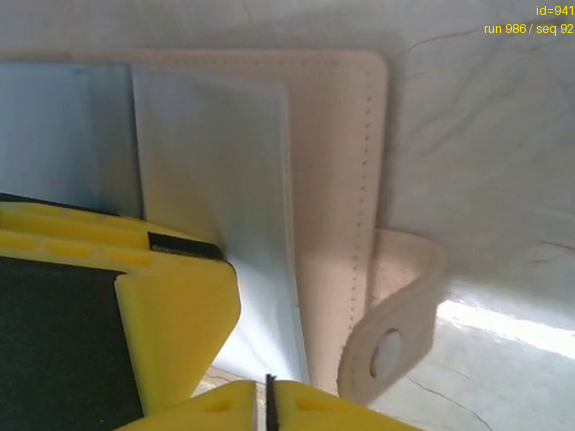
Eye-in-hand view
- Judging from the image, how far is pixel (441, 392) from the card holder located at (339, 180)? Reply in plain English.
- In the real scene, pixel (441, 392) and the card holder located at (339, 180) are separated by 2.5 inches, point to point.
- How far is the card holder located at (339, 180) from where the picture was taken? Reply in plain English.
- Looking through the camera, the card holder located at (339, 180) is about 4.7 inches away.
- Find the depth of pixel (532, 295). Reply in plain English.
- The distance from the camera to pixel (532, 295) is 4.3 inches.
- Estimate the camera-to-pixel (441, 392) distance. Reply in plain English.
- Relative to the camera, pixel (441, 392) sits at a depth of 4.9 inches.
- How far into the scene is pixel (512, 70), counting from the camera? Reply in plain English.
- Measured from the camera, pixel (512, 70) is 3.8 inches away.
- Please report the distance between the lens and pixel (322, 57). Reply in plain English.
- The depth of pixel (322, 57) is 4.4 inches.
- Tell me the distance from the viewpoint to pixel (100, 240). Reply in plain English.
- In camera coordinates, pixel (100, 240) has a depth of 4.7 inches.
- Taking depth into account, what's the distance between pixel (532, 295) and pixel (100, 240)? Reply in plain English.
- The vector from pixel (532, 295) to pixel (100, 240) has a length of 4.2 inches.
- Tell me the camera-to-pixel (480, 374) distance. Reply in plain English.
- The camera is separated from pixel (480, 374) by 4.7 inches.
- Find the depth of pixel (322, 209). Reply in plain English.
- The distance from the camera to pixel (322, 209) is 4.9 inches.
